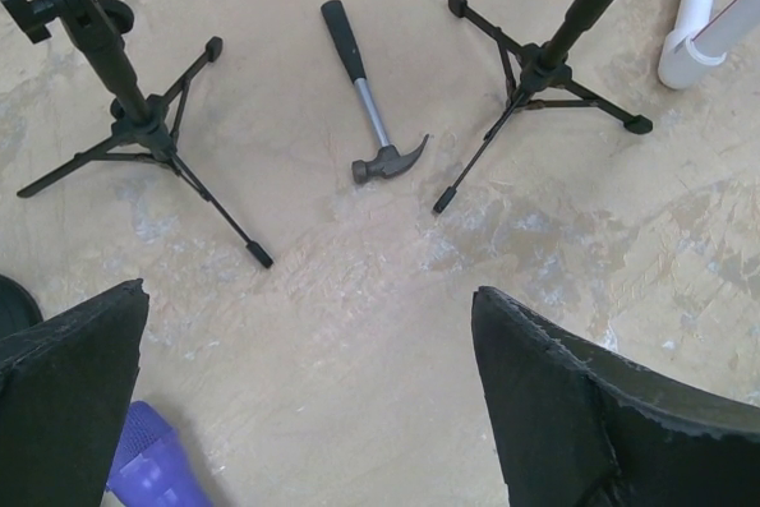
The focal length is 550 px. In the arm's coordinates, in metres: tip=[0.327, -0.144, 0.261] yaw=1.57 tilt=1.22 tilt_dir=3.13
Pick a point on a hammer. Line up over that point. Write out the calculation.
Hammer: at (388, 165)
Spot straight below the gripper: (314, 371)
Error right in the picture ≈ 0.055 m
Error up in the picture ≈ 0.148 m
Picture right, in the arm's axes = (cos(yaw), sin(yaw)) = (cos(1.57), sin(1.57)) = (0.001, 1.000)
Picture up, in the arm's axes = (-sin(yaw), cos(yaw)) = (-1.000, 0.001)
Move = error right × picture right + error up × picture up = 0.055 × (0.001, 1.000) + 0.148 × (-1.000, 0.001) = (-0.148, 0.055) m
New position = tip + move = (0.327, -0.144) + (-0.148, 0.055) = (0.179, -0.089) m
Length of the move = √((-0.148)² + 0.055²) = 0.158 m
Lined up before moving (within 0.02 m)? 0.158 ≥ 0.02, so no
